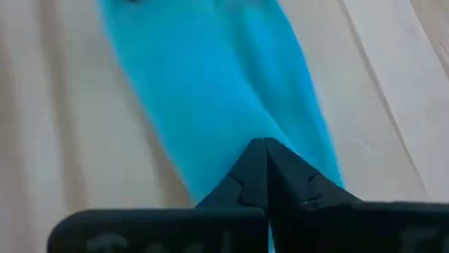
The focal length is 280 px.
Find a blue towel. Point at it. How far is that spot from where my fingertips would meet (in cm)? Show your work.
Where the fingertips would meet: pixel (259, 148), depth ~ 10.9 cm
Blue towel: pixel (202, 38), depth ~ 14.9 cm
Forward = object depth - fingertip depth = 14.9 - 10.9 = 4.0 cm
Right of the fingertips ~ -2.7 cm
Down from the fingertips ~ -5.2 cm
Straight-line distance = sqrt(forward**2 + right**2 + down**2) = sqrt(4.0**2 + (-2.7)**2 + (-5.2)**2) = 7.1 cm
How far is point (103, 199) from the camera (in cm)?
13.4
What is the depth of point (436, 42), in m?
0.170
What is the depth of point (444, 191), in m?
0.148
